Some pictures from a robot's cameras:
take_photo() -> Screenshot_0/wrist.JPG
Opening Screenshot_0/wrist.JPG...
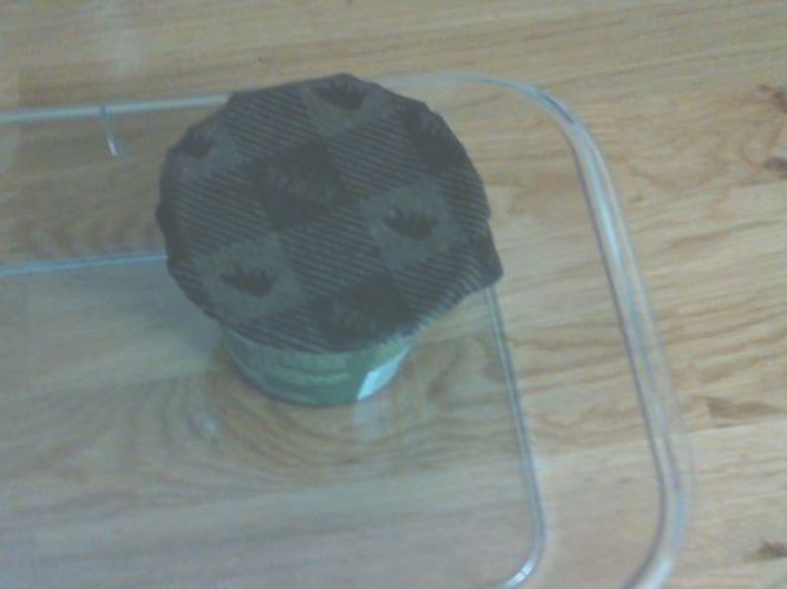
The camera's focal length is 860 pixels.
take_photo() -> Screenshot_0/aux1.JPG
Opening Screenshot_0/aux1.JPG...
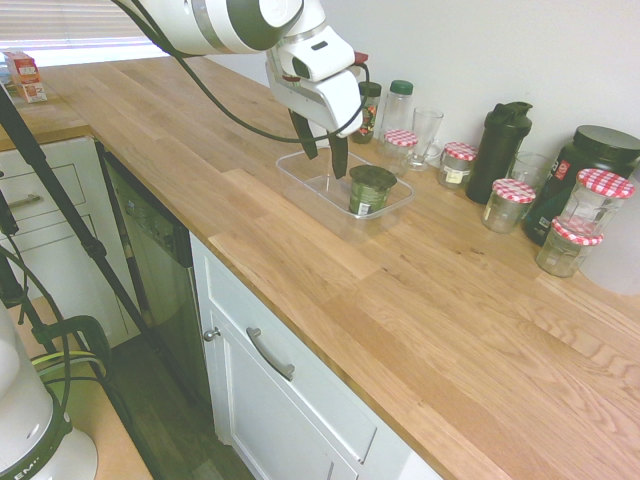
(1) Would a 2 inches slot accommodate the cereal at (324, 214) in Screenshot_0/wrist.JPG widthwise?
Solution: no
